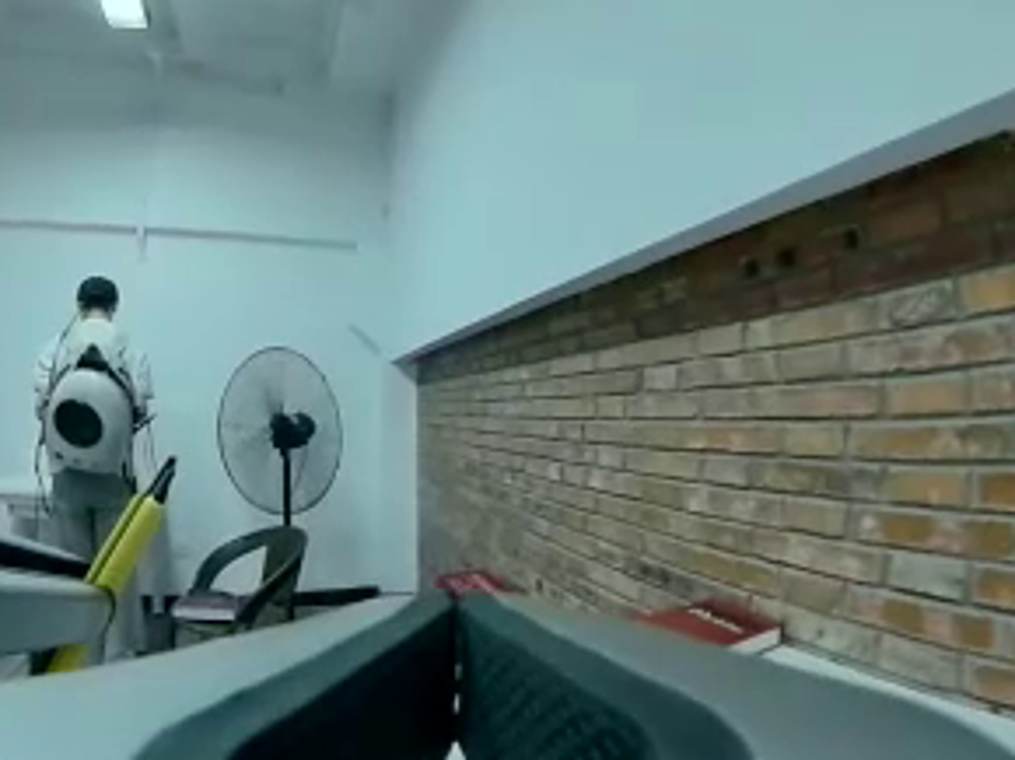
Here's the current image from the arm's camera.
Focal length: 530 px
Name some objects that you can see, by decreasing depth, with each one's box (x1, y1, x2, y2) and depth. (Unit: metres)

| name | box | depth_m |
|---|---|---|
| standing fan | [217, 347, 343, 525] | 2.312 |
| black chair | [164, 525, 308, 648] | 1.520 |
| red box | [644, 599, 780, 655] | 0.735 |

